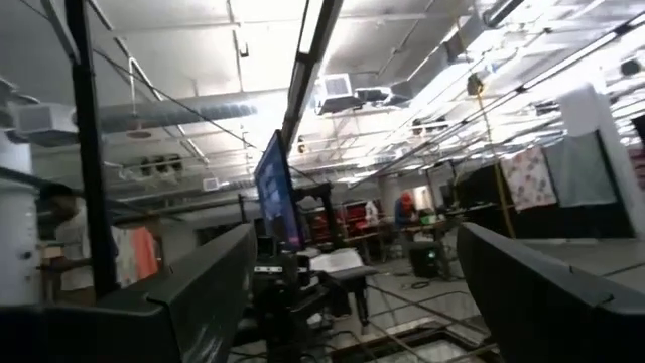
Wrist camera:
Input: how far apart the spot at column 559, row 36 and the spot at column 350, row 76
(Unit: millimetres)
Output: 2525 millimetres
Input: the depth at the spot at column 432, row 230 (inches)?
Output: 206.1 inches
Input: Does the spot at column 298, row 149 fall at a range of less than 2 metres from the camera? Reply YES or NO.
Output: NO
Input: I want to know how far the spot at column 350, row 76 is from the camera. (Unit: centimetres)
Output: 410.3 centimetres
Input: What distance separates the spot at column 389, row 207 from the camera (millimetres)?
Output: 5588 millimetres
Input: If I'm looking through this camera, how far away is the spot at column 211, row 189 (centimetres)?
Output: 555.6 centimetres
